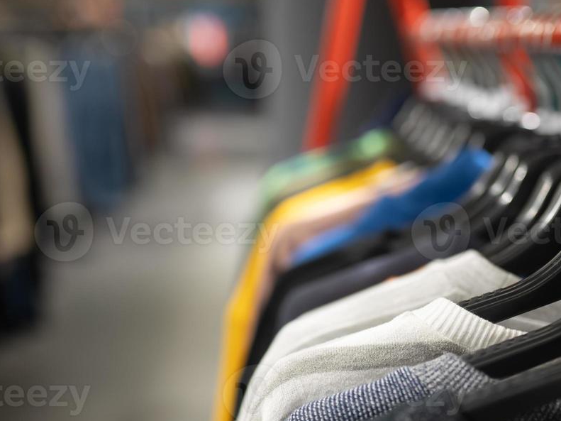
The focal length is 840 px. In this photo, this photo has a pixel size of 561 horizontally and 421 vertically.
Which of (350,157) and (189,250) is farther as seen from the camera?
(189,250)

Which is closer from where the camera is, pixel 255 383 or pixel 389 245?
pixel 255 383

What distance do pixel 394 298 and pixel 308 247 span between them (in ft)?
1.53

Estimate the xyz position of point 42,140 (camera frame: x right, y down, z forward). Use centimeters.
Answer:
(-109, -32, 389)

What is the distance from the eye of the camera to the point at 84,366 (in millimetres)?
3567

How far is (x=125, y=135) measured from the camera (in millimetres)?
6399

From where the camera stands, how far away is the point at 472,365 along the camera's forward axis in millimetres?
557

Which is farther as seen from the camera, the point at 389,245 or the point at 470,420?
the point at 389,245

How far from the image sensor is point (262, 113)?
11656mm

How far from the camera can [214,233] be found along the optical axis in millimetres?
5081

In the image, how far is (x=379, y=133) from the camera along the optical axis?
5.86 feet

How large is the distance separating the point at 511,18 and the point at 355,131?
1335mm

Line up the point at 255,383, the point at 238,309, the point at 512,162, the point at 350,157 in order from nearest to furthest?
1. the point at 255,383
2. the point at 512,162
3. the point at 238,309
4. the point at 350,157

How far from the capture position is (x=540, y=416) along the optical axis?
1.77ft

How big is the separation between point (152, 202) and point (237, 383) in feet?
18.1

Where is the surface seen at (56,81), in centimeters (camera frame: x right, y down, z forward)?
(-119, -68, 455)

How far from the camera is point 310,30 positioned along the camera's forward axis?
251cm

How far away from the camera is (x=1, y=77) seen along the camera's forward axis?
3639 mm

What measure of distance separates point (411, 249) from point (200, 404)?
2.41 meters

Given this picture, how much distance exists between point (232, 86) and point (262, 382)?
12952mm

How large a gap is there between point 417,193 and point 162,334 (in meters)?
2.95

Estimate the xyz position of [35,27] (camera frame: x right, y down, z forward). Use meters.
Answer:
(-1.77, -1.32, 6.21)

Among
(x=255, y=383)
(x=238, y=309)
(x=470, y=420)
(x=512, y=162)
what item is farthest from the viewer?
(x=238, y=309)
